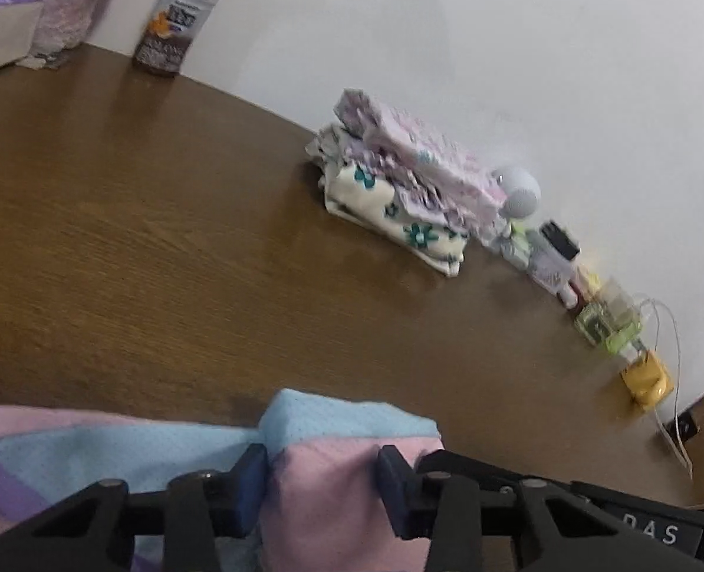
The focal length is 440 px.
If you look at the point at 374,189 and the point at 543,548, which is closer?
the point at 543,548

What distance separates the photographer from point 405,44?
0.54 m

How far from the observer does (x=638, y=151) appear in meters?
0.68

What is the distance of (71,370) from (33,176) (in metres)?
0.14

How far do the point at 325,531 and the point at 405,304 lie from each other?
0.783 feet

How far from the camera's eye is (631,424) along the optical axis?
1.834 ft

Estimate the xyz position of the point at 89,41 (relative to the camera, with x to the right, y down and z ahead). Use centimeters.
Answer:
(-32.4, -33.3, 43.2)

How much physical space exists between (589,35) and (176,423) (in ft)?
2.43

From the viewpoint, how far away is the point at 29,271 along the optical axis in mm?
166

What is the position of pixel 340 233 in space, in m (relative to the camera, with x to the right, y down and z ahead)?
(-0.010, -0.046, 0.382)

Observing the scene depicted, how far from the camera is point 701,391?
1166 mm

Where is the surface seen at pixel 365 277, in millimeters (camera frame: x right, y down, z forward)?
(10, -7, 349)

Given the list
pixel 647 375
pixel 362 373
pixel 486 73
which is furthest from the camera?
pixel 647 375

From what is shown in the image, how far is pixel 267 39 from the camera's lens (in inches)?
19.76

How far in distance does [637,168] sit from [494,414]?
67.3cm

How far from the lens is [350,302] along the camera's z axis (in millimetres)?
308

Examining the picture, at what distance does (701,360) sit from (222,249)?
1.56 meters

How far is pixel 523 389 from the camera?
1.249ft

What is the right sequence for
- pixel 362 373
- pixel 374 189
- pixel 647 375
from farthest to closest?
pixel 647 375, pixel 374 189, pixel 362 373

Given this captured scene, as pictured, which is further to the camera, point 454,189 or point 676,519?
point 454,189

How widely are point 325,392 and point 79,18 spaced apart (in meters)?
0.49

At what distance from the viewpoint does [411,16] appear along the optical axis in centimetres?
50.9
